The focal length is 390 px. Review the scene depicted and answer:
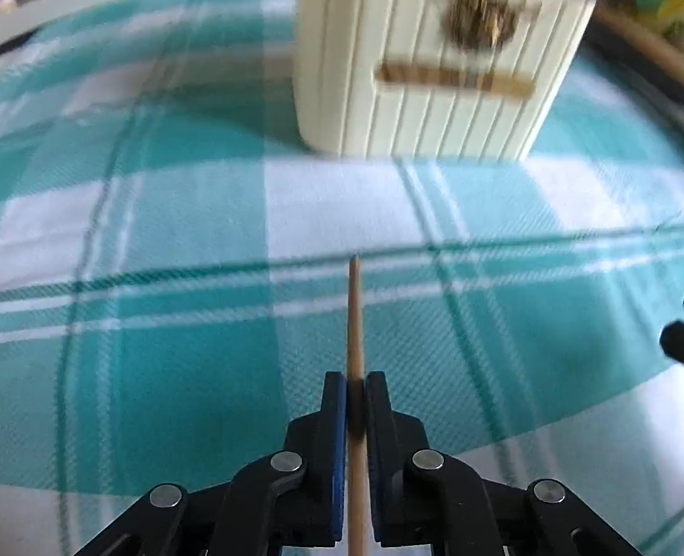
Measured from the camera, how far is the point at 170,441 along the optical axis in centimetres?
12.9

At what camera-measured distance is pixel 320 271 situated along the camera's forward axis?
0.585ft

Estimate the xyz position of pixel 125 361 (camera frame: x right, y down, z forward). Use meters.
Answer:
(-0.091, 0.034, 0.144)

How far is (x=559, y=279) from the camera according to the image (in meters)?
0.190

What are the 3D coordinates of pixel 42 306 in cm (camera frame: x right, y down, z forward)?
(-14.9, 1.3, 15.2)

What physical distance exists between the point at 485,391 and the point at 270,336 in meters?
0.093

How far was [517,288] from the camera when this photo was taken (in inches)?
7.22

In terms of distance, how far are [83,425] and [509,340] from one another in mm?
189

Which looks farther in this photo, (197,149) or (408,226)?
(197,149)

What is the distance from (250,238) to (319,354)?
2.68 inches

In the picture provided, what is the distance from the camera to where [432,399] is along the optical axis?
148 mm

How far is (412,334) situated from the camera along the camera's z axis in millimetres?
164

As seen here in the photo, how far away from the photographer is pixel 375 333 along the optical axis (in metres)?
0.163

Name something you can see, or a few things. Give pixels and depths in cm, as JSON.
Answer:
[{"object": "wooden chopstick", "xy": [355, 321], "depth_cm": 14.1}, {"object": "cream utensil holder", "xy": [437, 55], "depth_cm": 17.0}]

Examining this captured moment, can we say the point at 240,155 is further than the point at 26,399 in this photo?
Yes

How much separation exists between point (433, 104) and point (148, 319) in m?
0.181

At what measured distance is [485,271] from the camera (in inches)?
7.38

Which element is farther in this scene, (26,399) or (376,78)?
(376,78)
